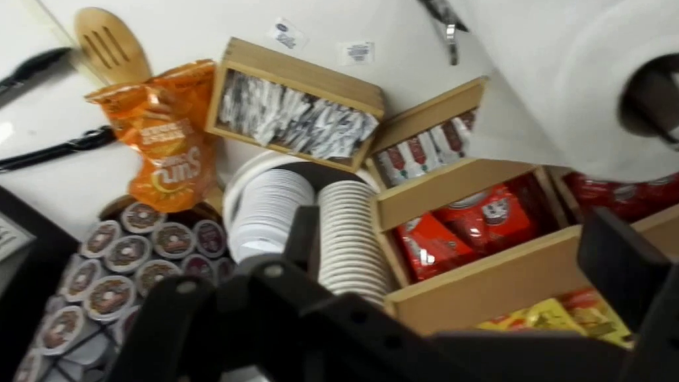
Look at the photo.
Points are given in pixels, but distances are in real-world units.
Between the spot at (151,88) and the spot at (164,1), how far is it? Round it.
That's roughly 9 centimetres.
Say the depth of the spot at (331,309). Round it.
About 9 centimetres from the camera.
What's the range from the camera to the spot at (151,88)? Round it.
It's roughly 50 centimetres from the lens.
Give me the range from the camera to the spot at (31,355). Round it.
Around 49 centimetres.
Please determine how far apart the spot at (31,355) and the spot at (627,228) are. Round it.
55 centimetres or so.
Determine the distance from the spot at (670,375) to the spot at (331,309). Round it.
Estimated: 6 centimetres.
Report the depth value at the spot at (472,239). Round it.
I'd say 45 centimetres.
